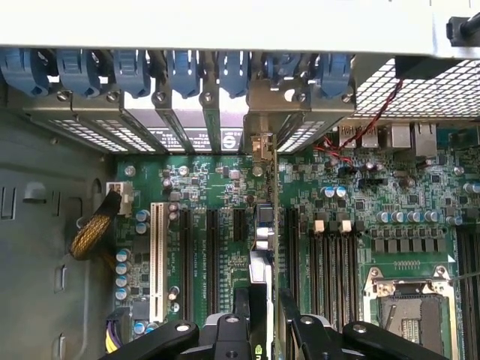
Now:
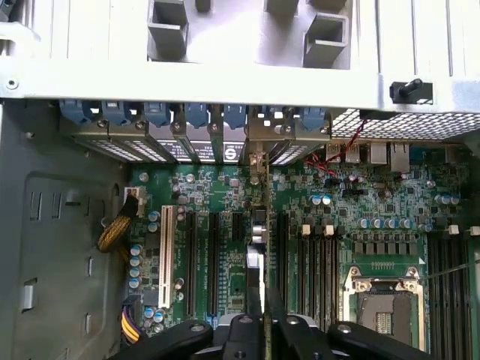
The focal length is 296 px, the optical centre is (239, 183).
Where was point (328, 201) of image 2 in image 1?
[342, 193]
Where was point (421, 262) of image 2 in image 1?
[450, 260]
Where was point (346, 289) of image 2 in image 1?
[366, 293]
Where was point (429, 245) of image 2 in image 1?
[459, 241]
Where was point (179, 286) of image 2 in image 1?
[174, 296]
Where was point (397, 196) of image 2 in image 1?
[421, 186]
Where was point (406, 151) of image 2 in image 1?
[433, 131]
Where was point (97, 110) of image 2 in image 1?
[57, 79]
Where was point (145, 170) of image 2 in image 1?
[132, 163]
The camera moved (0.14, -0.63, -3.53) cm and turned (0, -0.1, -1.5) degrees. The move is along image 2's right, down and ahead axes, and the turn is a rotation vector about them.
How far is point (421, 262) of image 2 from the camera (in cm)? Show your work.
In image 1: (450, 260)
Lens distortion: small
With the camera's turn undone = (450, 260) rotated by (0, 0.1, 1.5) degrees = (449, 266)
Disparity in x = 449 − 421 = 28 px
Pixels from centre = 449 − 239 = 210 px
Depth = (focal length × move right − pixels from centre × move ahead) ÷ disparity = (296 × 0.14 − 210 × (-3.53)) ÷ 28 = (41.44 − (-741.3)) ÷ 28 = 782.74 ÷ 28 = 28.0 cm
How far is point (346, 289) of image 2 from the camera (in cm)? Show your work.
In image 1: (366, 293)
Lens distortion: small
With the camera's turn undone = (366, 293) rotated by (0, 0.1, 1.5) degrees = (364, 296)
Disparity in x = 364 − 346 = 18 px
Pixels from centre = 364 − 239 = 125 px
Depth = (focal length × move right − pixels from centre × move ahead) ÷ disparity = (296 × 0.14 − 125 × (-3.53)) ÷ 18 = (41.44 − (-441.25)) ÷ 18 = 482.69 ÷ 18 = 26.8 cm
